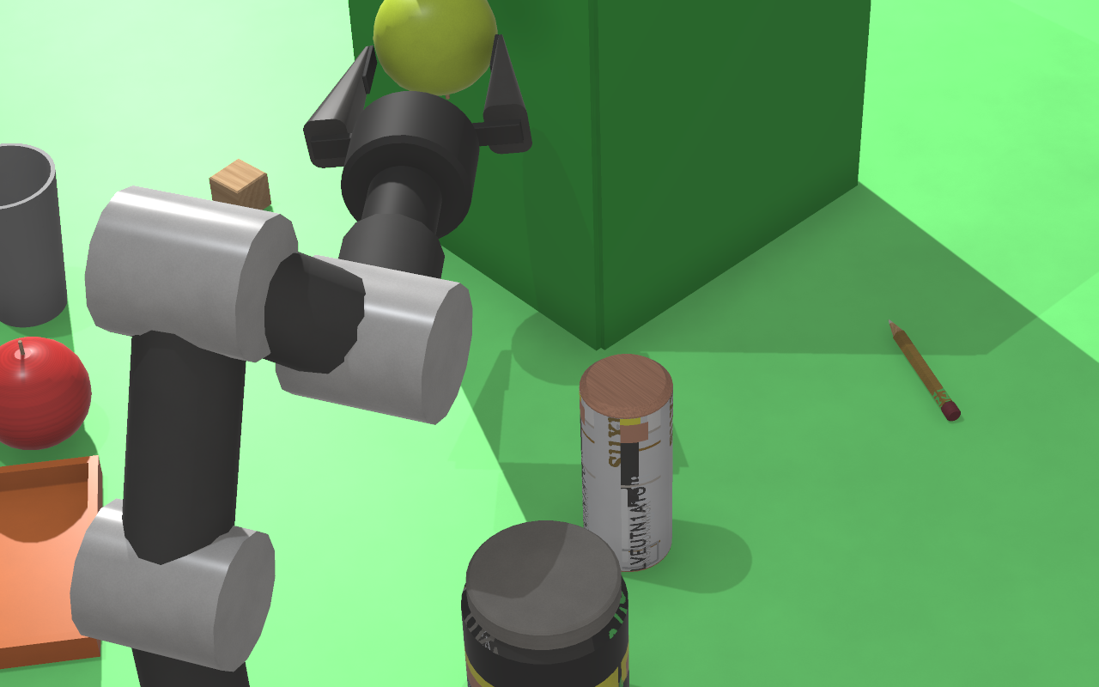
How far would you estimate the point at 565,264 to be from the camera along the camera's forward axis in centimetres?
147.7

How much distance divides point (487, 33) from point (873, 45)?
0.52 metres

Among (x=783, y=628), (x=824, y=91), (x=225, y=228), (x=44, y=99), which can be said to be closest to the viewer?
(x=225, y=228)

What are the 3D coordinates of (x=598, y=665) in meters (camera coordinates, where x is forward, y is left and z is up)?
(1.165, -0.025, -0.166)

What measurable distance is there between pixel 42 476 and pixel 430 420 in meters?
0.40

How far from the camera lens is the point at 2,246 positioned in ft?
4.85

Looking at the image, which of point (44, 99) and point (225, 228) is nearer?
point (225, 228)

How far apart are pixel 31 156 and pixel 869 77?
2.071 ft

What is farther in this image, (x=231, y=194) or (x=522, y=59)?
(x=231, y=194)

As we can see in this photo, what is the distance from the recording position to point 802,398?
1.46 meters

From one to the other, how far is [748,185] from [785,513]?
0.25 m

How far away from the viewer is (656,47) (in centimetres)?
138.1

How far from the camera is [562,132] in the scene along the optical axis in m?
1.41

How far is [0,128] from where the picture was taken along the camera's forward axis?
1710 mm

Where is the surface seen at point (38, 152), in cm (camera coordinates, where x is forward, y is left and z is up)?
(150.1, 33.9, 12.7)

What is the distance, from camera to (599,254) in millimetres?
1449

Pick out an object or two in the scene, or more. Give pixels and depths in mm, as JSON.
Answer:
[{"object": "can", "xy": [628, 457], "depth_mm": 1282}, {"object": "block", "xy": [241, 185], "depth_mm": 1598}]

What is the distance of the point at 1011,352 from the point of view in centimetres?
148.6
